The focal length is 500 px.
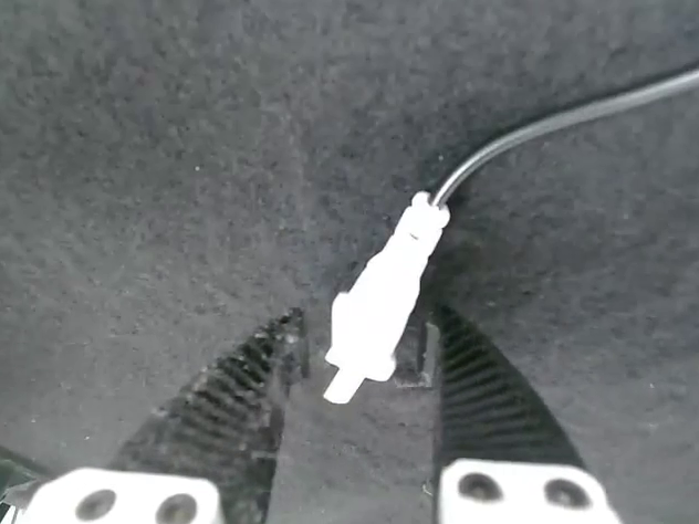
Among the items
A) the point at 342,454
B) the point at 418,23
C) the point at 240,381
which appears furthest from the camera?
the point at 342,454

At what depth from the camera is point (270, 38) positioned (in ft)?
0.28

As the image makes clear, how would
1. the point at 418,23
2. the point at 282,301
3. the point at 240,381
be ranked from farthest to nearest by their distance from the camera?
the point at 282,301 → the point at 240,381 → the point at 418,23

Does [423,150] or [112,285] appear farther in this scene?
[112,285]

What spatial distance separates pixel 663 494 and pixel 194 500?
16.6 centimetres

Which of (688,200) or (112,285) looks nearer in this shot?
(688,200)

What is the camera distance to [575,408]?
14.4 centimetres

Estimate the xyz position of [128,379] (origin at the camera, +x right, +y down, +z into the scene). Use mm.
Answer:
(-71, 38, 163)

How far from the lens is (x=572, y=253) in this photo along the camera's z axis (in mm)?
109

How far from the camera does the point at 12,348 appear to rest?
0.16m

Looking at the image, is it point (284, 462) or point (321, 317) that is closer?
point (321, 317)

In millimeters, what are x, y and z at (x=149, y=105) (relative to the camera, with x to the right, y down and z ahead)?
(-39, -31, 98)

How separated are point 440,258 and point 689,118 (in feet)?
0.17

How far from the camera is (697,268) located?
0.11 m

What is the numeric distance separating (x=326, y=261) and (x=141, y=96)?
0.05m

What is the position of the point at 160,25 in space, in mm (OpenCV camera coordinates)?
(-33, -41, 87)

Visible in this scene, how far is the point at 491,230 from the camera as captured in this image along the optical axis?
0.11 metres

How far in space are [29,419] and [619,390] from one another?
20.3 cm

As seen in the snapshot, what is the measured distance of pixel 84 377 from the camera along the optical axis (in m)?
0.17

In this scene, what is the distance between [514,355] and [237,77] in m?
0.10

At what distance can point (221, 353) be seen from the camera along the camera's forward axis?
14.7cm

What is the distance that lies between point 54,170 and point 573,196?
0.11 metres

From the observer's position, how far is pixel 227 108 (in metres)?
0.10
